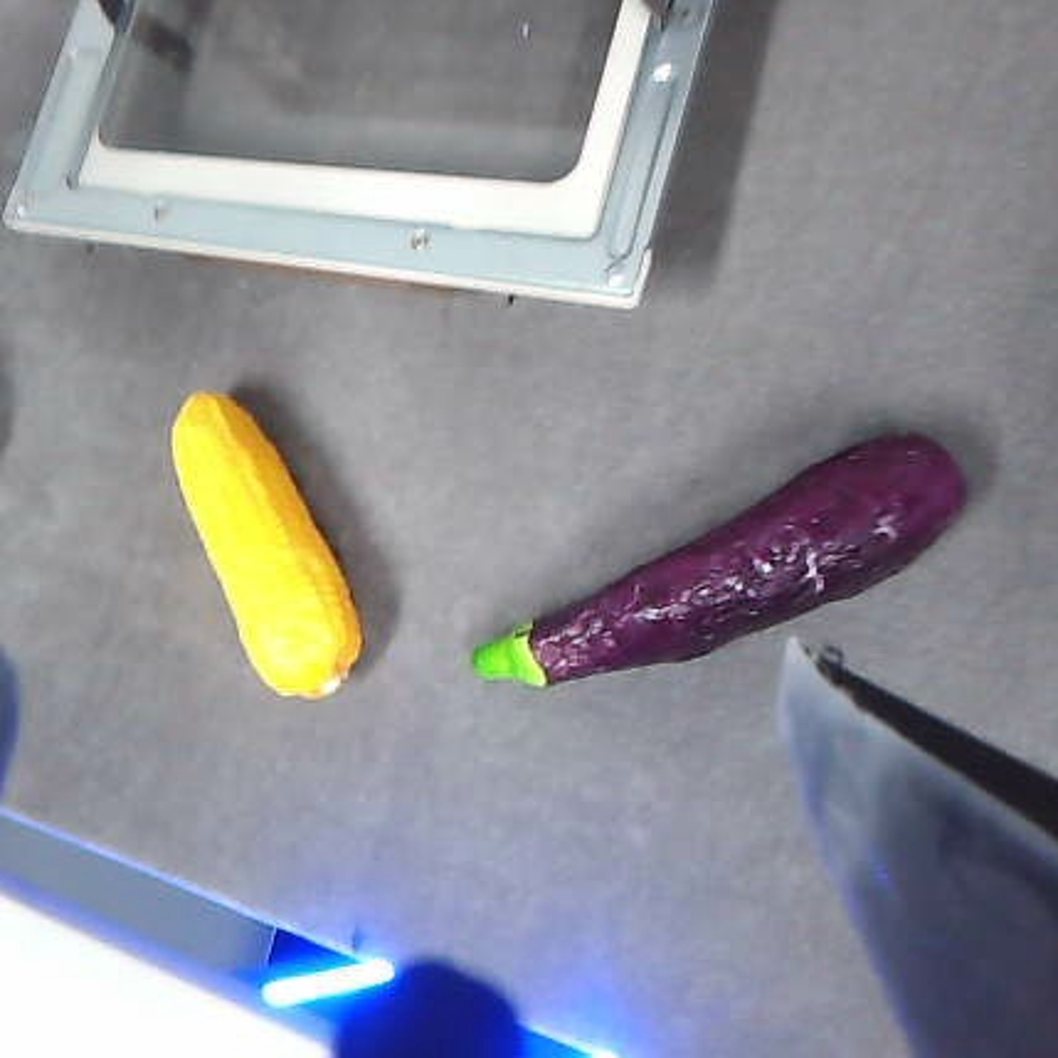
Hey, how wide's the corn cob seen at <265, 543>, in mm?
Maybe 42 mm.
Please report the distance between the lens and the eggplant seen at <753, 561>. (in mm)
It's about 357 mm away.
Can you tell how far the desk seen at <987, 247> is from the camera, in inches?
That's 14.8 in.
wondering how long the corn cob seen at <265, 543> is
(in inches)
It's about 5.2 in long.
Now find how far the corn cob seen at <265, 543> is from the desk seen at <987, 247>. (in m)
About 0.272 m, straight-line.
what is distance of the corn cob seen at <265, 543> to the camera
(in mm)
It's 417 mm away.
